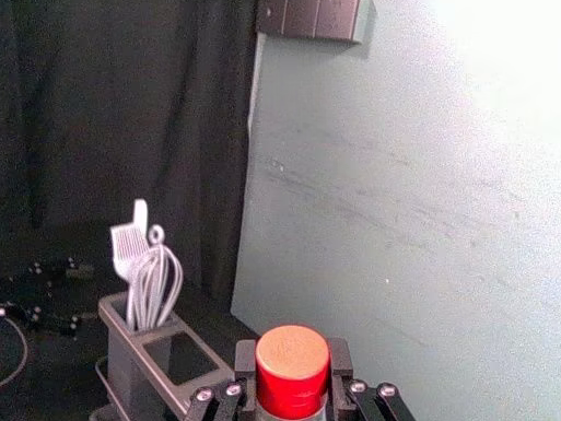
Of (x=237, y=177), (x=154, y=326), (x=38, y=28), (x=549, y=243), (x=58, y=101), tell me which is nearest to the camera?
(x=154, y=326)

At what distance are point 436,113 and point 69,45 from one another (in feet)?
2.29

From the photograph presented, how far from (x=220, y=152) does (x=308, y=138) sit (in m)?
0.23

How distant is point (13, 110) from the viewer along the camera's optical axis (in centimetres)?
77.3

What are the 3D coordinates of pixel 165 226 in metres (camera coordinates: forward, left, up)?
(1.087, 0.293, -0.042)

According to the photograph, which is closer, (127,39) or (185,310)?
(185,310)

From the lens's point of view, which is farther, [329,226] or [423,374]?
[329,226]

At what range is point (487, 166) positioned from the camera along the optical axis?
708mm

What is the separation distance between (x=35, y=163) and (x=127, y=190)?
208 mm

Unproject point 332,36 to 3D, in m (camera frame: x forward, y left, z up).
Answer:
(0.820, -0.101, 0.335)

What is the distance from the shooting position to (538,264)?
0.68 metres

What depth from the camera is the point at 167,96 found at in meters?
0.95

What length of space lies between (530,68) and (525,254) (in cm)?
28.4

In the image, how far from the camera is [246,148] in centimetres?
106.1

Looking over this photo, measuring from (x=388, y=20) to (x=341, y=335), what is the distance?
0.66m

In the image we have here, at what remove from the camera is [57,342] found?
59.6 centimetres

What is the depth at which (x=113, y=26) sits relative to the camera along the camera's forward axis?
2.740ft

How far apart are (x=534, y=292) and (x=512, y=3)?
1.454 feet

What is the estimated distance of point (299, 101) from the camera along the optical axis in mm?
947

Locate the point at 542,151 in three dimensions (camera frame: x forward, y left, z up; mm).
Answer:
(651, -390, 88)

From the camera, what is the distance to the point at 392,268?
85.8cm

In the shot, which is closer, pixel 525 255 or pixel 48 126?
pixel 525 255

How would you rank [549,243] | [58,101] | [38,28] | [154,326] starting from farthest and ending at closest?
[58,101], [38,28], [549,243], [154,326]
